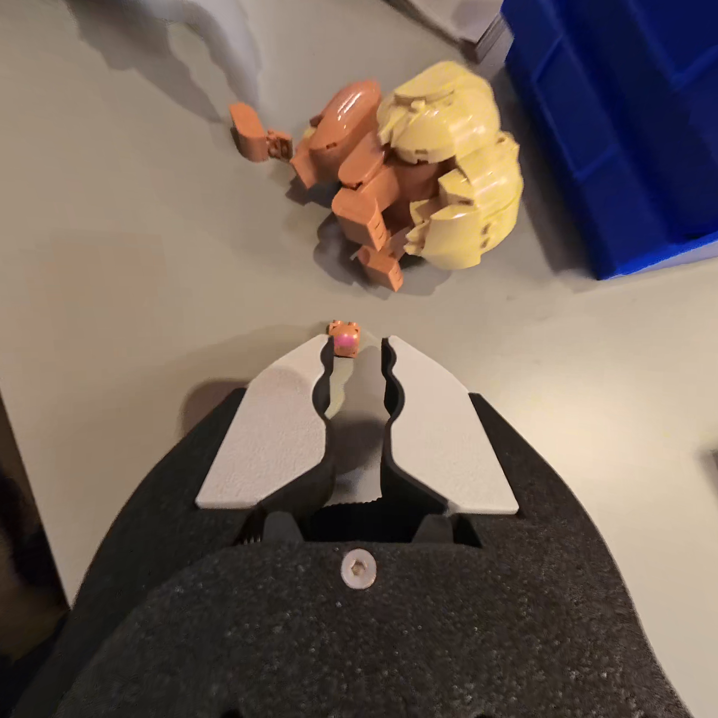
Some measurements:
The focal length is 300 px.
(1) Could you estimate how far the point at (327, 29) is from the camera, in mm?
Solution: About 209 mm.
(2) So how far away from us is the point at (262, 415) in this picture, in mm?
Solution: Approximately 85 mm.
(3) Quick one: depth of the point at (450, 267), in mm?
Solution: 140 mm from the camera.
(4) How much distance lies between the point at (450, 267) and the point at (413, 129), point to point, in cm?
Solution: My estimate is 6 cm.
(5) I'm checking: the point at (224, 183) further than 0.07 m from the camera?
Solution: Yes
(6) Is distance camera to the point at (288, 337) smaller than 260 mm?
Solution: Yes
